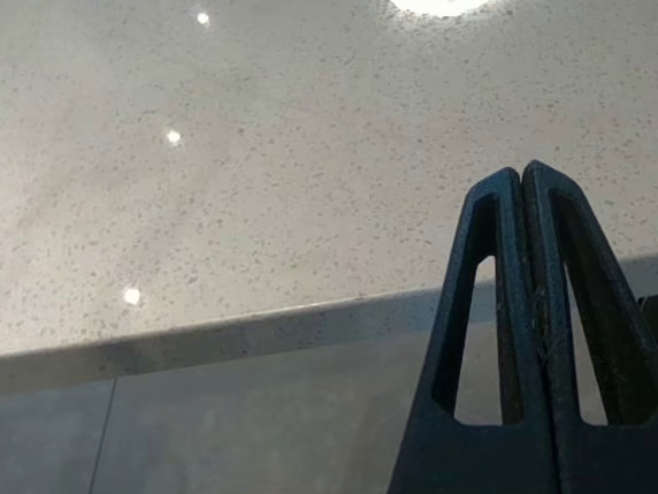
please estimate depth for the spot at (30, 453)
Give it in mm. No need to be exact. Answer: 1375 mm
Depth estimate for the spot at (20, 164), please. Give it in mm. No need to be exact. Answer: 525 mm
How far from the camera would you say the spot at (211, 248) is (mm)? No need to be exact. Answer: 431 mm
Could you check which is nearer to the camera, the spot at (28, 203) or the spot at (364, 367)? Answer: the spot at (28, 203)
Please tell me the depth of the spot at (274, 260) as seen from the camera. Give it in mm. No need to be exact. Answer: 412 mm
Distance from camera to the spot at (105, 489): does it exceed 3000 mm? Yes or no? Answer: no
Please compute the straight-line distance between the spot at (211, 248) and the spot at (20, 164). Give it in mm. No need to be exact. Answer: 173 mm
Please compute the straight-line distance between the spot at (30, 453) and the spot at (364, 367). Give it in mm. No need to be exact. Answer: 585 mm
